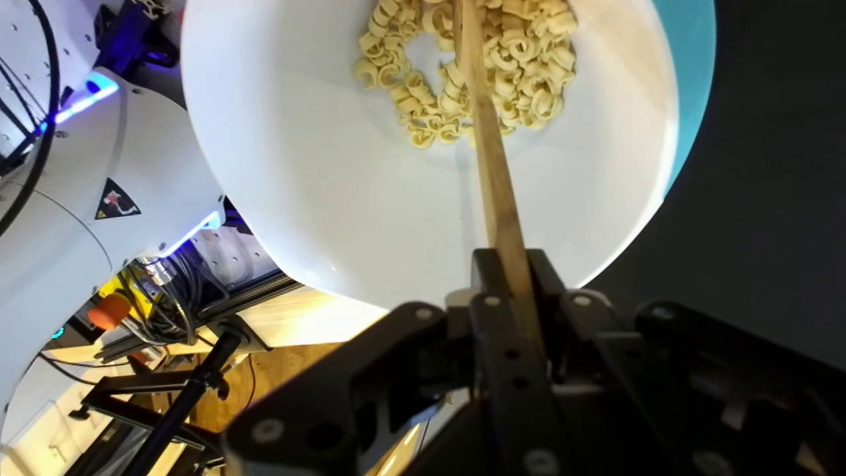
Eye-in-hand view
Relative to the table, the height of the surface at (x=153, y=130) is 6.0 cm.
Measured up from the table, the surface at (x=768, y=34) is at 0.0 cm.
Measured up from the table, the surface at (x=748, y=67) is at 0.0 cm.
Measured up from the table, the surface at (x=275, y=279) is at 2.6 cm.
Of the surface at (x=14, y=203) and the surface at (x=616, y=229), the surface at (x=14, y=203) is higher.
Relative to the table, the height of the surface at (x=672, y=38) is 15.5 cm.
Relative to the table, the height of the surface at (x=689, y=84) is 15.2 cm.
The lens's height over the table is 38.3 cm.
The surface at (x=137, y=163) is 9.6 cm above the table.
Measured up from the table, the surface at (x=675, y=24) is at 15.3 cm.
